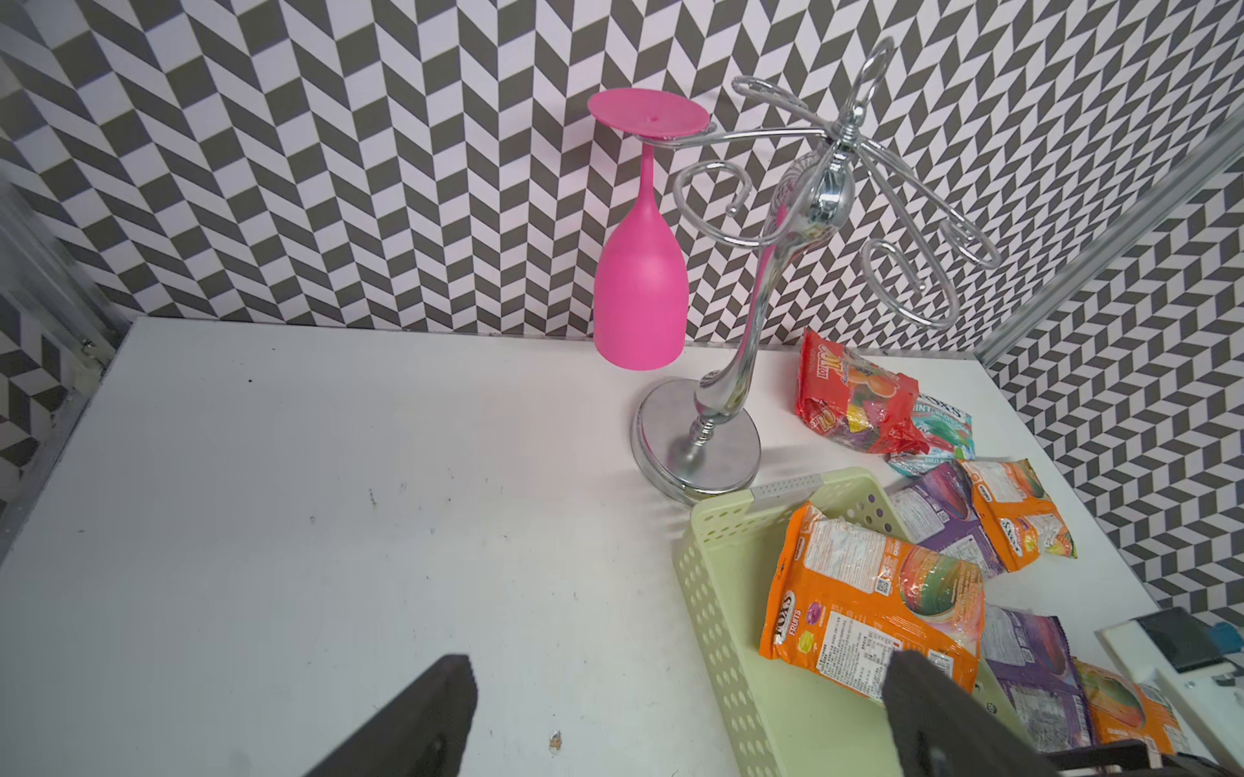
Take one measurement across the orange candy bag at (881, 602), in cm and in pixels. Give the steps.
Actual span ≈ 12.8 cm
Edges: (850, 688), (904, 542)
Span in pixels = √((904 - 850)² + (688 - 542)²) = 156 px
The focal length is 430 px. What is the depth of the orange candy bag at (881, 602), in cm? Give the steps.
Distance = focal length · actual span / span in pixels = 430 · 12.8 / 156 = 35.3 cm
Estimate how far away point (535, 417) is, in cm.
46.1
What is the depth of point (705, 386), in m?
0.408
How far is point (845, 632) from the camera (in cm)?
37.3
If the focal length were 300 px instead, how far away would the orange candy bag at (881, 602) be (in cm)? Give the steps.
Distance = focal length · actual span / span in pixels = 300 · 12.8 / 156 = 24.6 cm
